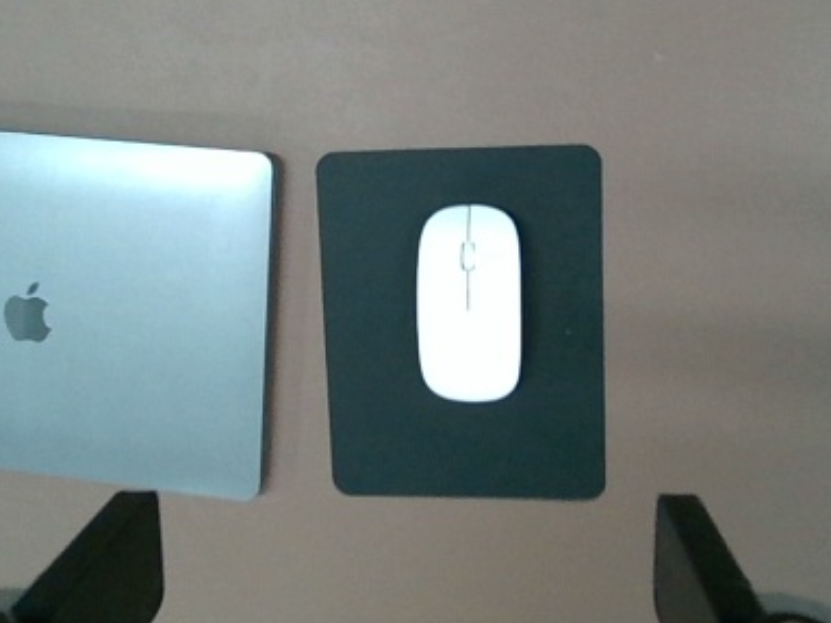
how do i move the hand so it points straight at the mouse at pixel [469, 242], left/right and up/down
Use centimetres. Format: JSON Positive means left and up. -> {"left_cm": -1.5, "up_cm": 2.3}
Tell me whether the jaws would still fall short of the mouse at pixel [469, 242] once pushed 20 cm along their axis. Format: JSON -> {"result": true}
